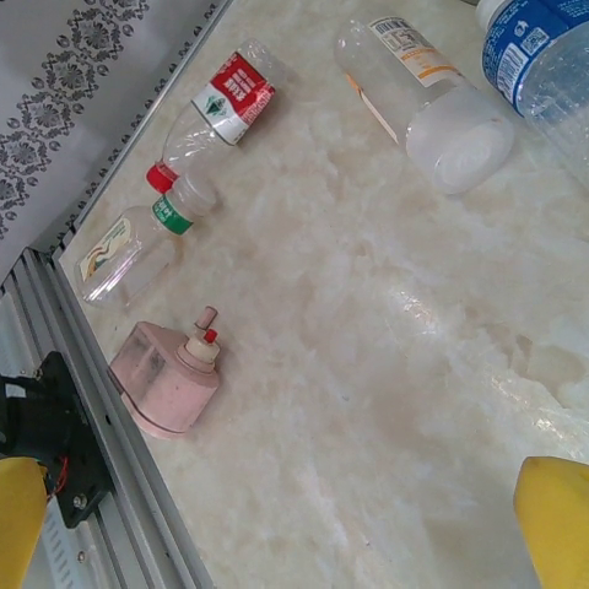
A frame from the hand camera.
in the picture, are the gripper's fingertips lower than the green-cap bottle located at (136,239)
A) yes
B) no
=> A)
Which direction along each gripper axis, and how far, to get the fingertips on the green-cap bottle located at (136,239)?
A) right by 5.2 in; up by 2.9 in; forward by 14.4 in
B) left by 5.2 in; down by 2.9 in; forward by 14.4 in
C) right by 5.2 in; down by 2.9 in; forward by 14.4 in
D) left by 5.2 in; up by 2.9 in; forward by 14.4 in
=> B)
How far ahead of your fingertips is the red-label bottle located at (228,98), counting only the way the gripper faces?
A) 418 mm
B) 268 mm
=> A)
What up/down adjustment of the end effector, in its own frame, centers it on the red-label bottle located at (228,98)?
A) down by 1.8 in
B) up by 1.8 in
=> B)
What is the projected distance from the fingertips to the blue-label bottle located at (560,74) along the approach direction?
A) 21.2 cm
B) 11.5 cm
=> A)
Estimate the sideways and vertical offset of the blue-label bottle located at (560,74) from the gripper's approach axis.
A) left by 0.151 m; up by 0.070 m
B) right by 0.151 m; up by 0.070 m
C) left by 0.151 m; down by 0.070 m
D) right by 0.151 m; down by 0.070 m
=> B)
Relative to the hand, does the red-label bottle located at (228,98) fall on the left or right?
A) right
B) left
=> B)
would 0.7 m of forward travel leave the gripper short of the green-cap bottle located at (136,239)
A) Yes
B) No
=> B)
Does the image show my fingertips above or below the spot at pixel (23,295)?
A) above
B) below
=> B)
